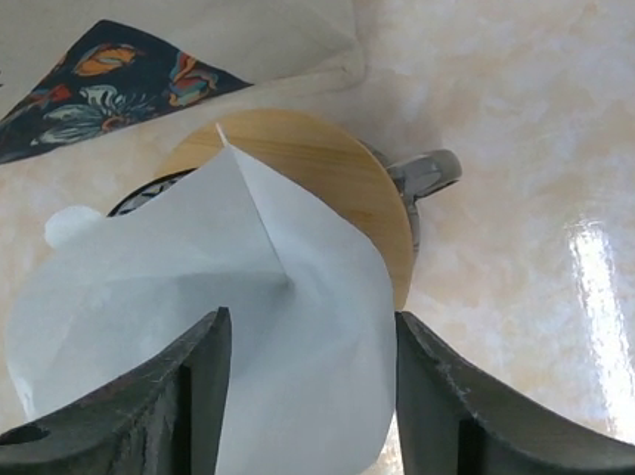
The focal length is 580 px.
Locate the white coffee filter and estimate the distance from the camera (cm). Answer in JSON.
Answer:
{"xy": [155, 306], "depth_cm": 16.6}

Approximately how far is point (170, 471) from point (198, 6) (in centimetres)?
18.0

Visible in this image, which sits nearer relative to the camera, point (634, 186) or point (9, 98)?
point (9, 98)

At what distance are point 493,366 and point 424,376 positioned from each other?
0.763ft

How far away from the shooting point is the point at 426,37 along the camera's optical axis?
32.0 cm

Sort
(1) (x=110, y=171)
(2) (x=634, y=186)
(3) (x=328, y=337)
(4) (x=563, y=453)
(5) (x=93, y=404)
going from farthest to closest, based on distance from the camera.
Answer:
(1) (x=110, y=171)
(2) (x=634, y=186)
(3) (x=328, y=337)
(5) (x=93, y=404)
(4) (x=563, y=453)

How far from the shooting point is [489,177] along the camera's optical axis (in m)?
0.314

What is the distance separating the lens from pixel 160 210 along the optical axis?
0.518 feet

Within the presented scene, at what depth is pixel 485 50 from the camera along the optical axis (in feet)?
1.023

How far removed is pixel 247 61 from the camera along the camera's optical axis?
28.1cm

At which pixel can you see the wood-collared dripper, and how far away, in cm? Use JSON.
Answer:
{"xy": [340, 173], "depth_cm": 22.7}

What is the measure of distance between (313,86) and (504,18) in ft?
0.361

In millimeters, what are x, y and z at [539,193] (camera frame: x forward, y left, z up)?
(307, -119, 23)

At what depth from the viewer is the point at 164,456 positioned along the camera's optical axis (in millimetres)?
84

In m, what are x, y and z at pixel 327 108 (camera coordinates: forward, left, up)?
(0.337, -0.006, 0.075)

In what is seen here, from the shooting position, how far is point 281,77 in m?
0.322

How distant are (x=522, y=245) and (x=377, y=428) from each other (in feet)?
0.603

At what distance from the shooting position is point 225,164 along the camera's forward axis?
152 mm

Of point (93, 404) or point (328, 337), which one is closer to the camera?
point (93, 404)
